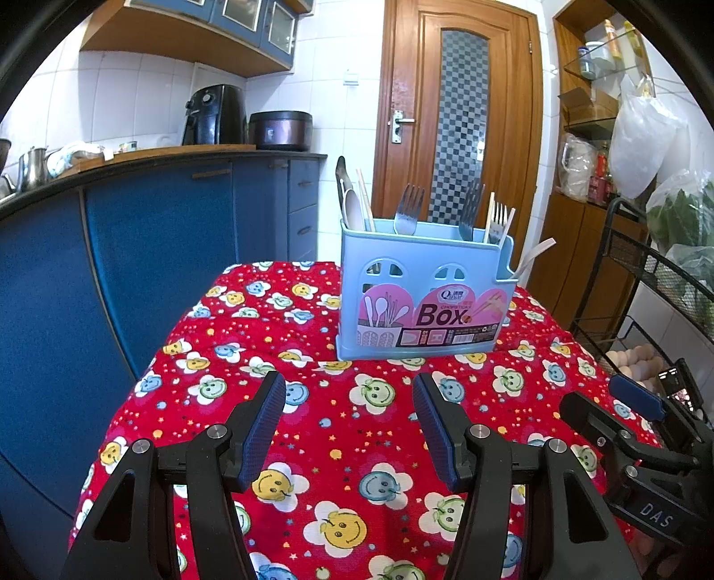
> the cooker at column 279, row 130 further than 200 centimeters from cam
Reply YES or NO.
NO
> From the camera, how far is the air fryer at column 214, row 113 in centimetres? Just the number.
71
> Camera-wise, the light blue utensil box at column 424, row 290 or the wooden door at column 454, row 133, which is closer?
light blue utensil box
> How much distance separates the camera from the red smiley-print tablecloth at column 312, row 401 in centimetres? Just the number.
22
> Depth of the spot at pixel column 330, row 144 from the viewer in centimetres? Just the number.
128
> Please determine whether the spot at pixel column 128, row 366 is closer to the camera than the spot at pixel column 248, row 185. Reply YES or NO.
YES
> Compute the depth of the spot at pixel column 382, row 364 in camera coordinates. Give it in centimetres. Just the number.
26
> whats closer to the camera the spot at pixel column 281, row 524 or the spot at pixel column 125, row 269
spot at pixel column 281, row 524
